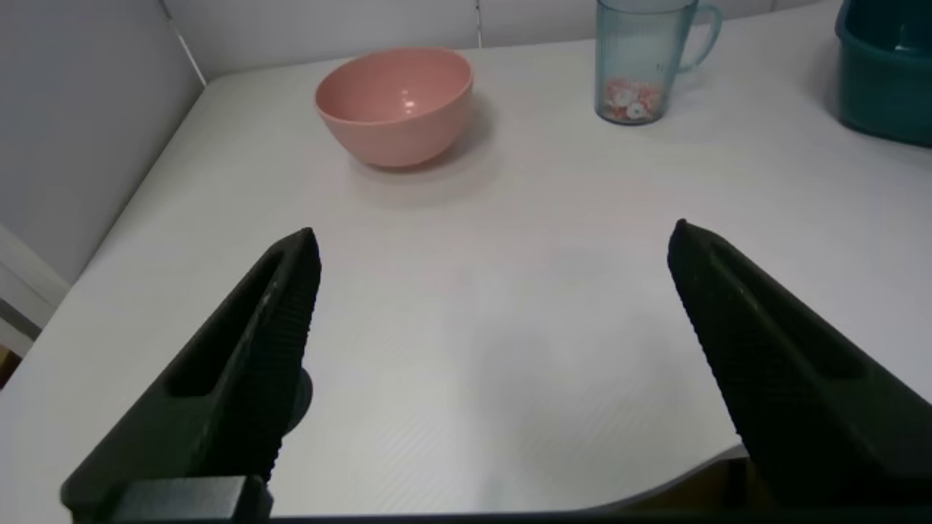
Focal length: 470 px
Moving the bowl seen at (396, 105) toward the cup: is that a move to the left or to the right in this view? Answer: right
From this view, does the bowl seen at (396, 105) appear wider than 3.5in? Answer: yes
